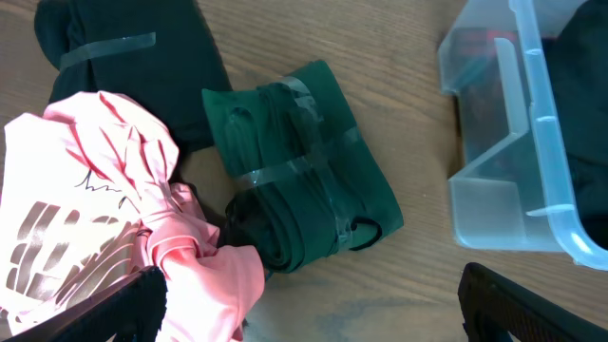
If the image centre were the origin and the x-axis pointed right, would the pink garment at 98,219's x value be negative or positive?

Negative

Moving the pink garment at 98,219 away from the photo's centre by pulling: which side is the puller on, right or left?

Left

